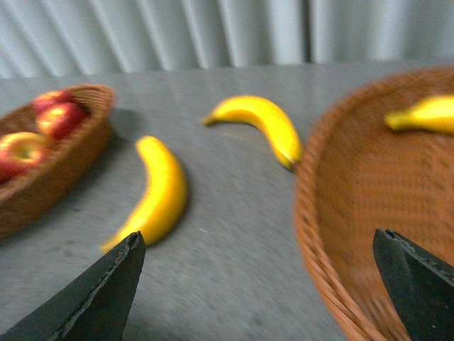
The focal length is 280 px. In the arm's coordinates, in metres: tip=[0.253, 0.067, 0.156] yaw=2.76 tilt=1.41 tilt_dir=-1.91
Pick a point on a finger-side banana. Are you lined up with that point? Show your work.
Finger-side banana: at (433, 114)
Where the gripper would land if it went straight down: below the picture
Gap right in the picture ~ 0.186 m
Gap up in the picture ~ 0.202 m
Picture right, in the arm's axes = (cos(yaw), sin(yaw)) = (cos(2.76), sin(2.76)) = (-0.928, 0.372)
Picture up, in the arm's axes = (-sin(yaw), cos(yaw)) = (-0.372, -0.928)
Move = gap right * picture right + gap up * picture up = 0.186 * (-0.928, 0.372) + 0.202 * (-0.372, -0.928) = (-0.248, -0.118) m
Target = tip + move = (0.253, 0.067) + (-0.248, -0.118) = (0.005, -0.051) m
Length of the move = sqrt((-0.248)**2 + (-0.118)**2) = 0.275 m
Lined up (within 0.02 m)? 0.275 >= 0.02, so no
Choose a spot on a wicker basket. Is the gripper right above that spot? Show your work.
Wicker basket: at (367, 177)
Where the gripper would land if it went straight down: below the picture
Gap right in the picture ~ 0.105 m
Gap up in the picture ~ 0.153 m
Picture right, in the arm's axes = (cos(yaw), sin(yaw)) = (cos(2.76), sin(2.76)) = (-0.928, 0.372)
Picture up, in the arm's axes = (-sin(yaw), cos(yaw)) = (-0.372, -0.928)
Move = gap right * picture right + gap up * picture up = 0.105 * (-0.928, 0.372) + 0.153 * (-0.372, -0.928) = (-0.154, -0.103) m
Target = tip + move = (0.253, 0.067) + (-0.154, -0.103) = (0.099, -0.036) m
Length of the move = sqrt((-0.154)**2 + (-0.103)**2) = 0.185 m
Lined up (within 0.02 m)? 0.185 >= 0.02, so no
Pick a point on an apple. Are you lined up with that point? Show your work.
Apple: at (60, 118)
Where the gripper would land if it went straight down: below the picture
Gap right in the picture ~ -0.277 m
Gap up in the picture ~ 0.304 m
Picture right, in the arm's axes = (cos(yaw), sin(yaw)) = (cos(2.76), sin(2.76)) = (-0.928, 0.372)
Picture up, in the arm's axes = (-sin(yaw), cos(yaw)) = (-0.372, -0.928)
Move = gap right * picture right + gap up * picture up = -0.277 * (-0.928, 0.372) + 0.304 * (-0.372, -0.928) = (0.144, -0.385) m
Target = tip + move = (0.253, 0.067) + (0.144, -0.385) = (0.397, -0.318) m
Length of the move = sqrt(0.144**2 + (-0.385)**2) = 0.411 m
Lined up (within 0.02 m)? 0.411 >= 0.02, so no
